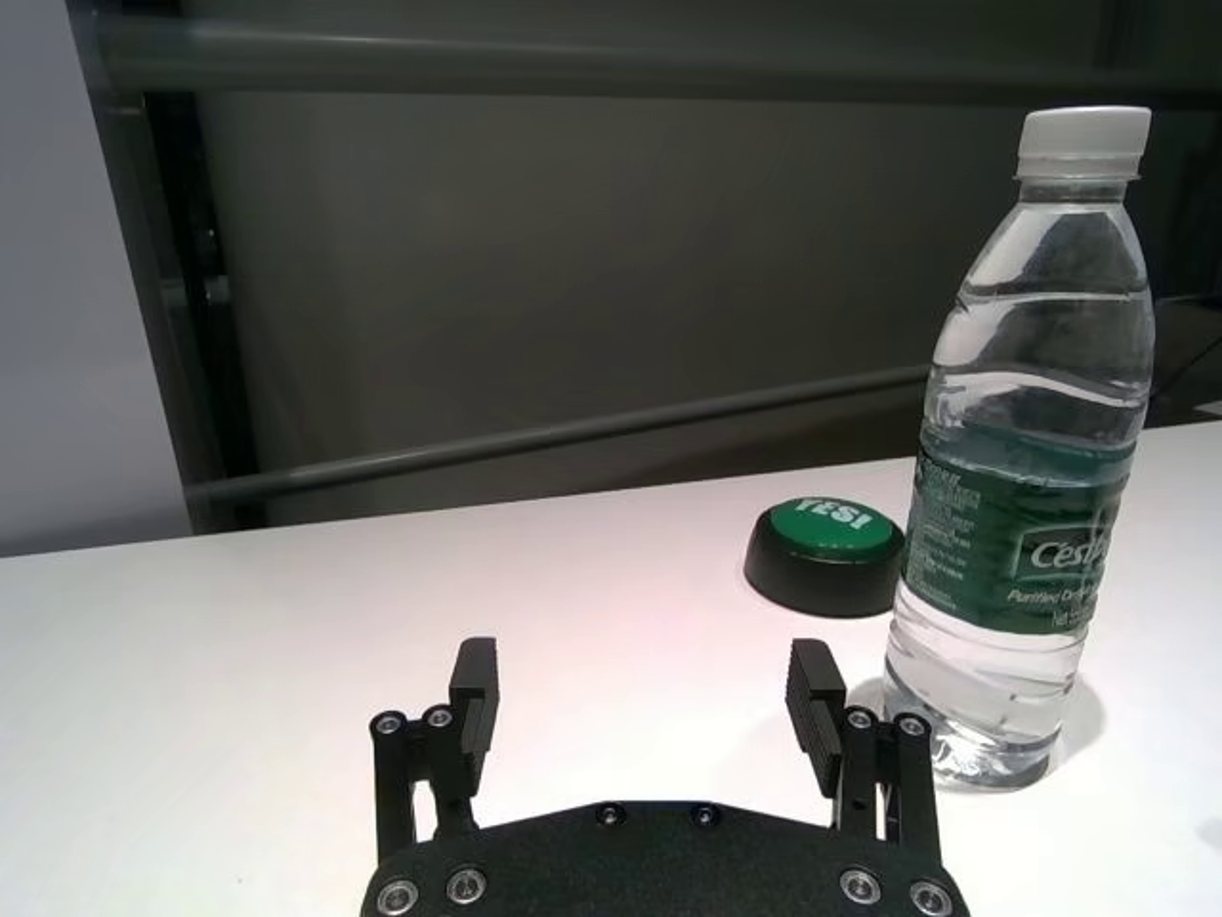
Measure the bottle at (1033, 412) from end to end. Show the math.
True size ≈ 22.6 cm
Endpoints: (975, 790), (1081, 110)
Apparent size = √((1081 - 975)² + (790 - 110)²) = 688 px
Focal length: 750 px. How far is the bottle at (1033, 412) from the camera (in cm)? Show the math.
Distance from the camera = focal length × true size / apparent size = 750 × 22.6 / 688 = 24.6 cm
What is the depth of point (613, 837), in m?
0.10
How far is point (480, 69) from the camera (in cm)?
64.9
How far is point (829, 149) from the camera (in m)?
1.05
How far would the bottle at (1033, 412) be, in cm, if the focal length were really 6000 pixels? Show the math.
Distance from the camera = focal length × true size / apparent size = 6000 × 22.6 / 688 = 197.1 cm
